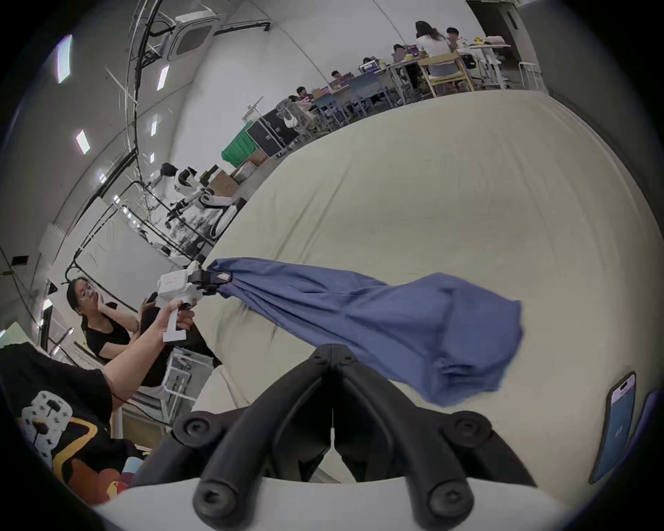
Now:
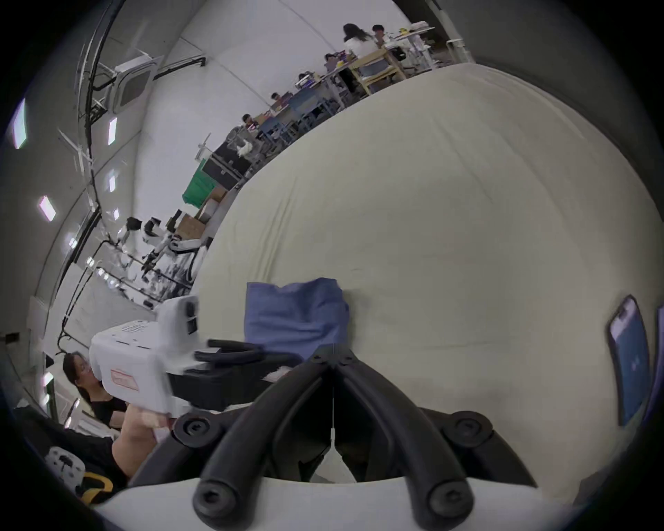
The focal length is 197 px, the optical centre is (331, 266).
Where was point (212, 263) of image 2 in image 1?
[242, 226]
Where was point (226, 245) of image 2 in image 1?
[260, 215]
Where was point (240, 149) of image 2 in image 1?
[287, 121]
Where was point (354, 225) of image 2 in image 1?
[409, 229]
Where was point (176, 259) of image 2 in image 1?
[204, 212]
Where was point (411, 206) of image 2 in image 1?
[471, 228]
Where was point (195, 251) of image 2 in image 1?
[224, 208]
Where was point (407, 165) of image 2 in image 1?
[473, 183]
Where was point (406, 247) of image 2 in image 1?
[460, 269]
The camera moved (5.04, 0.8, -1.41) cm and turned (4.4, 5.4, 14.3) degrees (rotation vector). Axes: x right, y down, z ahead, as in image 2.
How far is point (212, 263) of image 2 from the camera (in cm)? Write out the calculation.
In image 1: (242, 226)
Lens distortion: too large to triangulate
Estimated depth ≈ 98.7 cm
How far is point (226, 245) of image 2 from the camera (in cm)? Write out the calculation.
In image 1: (260, 215)
Lens distortion: too large to triangulate
Estimated depth ≈ 94.4 cm
